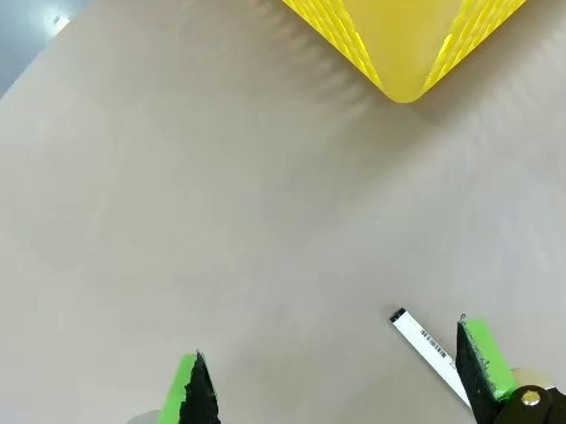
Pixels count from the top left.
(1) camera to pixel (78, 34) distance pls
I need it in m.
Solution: 0.306m.
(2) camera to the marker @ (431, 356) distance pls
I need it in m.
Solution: 0.227m.
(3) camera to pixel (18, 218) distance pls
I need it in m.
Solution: 0.300m.
